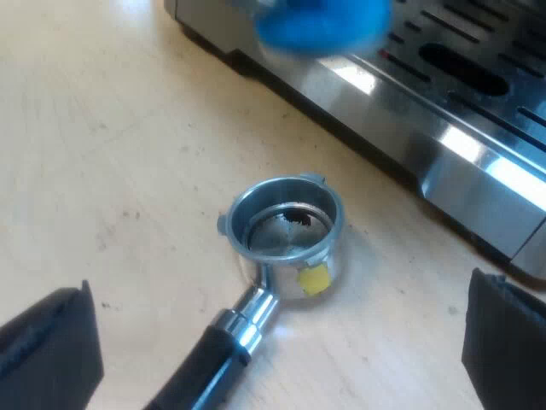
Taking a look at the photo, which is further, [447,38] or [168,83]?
[168,83]

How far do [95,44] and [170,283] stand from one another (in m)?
0.211

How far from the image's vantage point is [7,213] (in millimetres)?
301

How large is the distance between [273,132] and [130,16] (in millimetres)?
165

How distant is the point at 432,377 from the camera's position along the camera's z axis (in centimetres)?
24.5

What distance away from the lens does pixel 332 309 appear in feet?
0.870

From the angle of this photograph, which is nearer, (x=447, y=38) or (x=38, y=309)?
(x=38, y=309)

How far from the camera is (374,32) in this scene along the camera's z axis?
0.602ft

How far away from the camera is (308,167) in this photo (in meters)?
0.319

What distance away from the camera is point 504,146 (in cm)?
25.6

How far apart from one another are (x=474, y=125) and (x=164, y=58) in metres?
0.224

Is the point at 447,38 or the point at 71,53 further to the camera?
the point at 71,53

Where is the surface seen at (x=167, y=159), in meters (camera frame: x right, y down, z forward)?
(-0.070, -0.034, 0.323)

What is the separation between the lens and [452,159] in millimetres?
267

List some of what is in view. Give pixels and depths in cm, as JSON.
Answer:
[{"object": "blue tamper", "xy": [324, 26], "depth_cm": 17.8}, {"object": "holder", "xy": [286, 226], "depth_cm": 28.3}]

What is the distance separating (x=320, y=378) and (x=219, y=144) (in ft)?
0.521

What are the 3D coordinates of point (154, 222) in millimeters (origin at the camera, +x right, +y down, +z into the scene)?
(-71, 5, 296)

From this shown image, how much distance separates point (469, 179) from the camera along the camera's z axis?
0.871 feet
